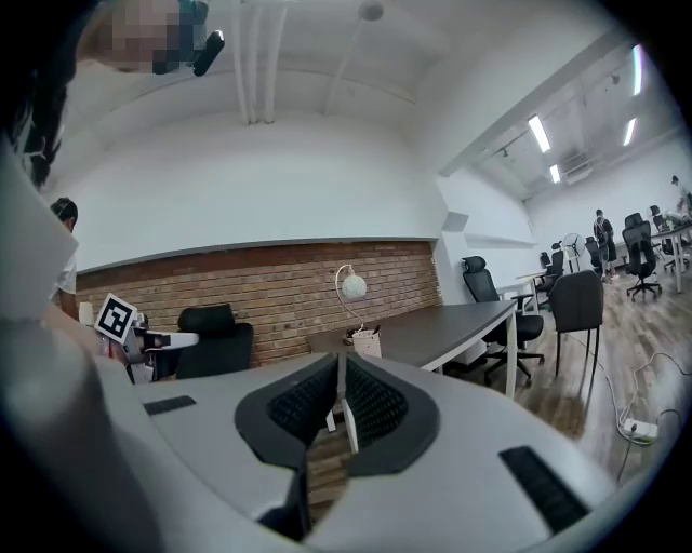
The picture puts pixel (320, 269) at a depth of 4 ft.
Relative to the camera, pixel (458, 363) is deeper than the holder @ (368, 344) by 3 ft.
The straight-line distance between the holder @ (368, 344) and pixel (333, 174) is 5 ft.
The difference in camera distance, pixel (474, 255) minus pixel (333, 174), is 2 ft.
Checking pixel (300, 256) against pixel (474, 183), the one with less depth is pixel (300, 256).
Pixel (457, 148) sits 4 ft from the camera.
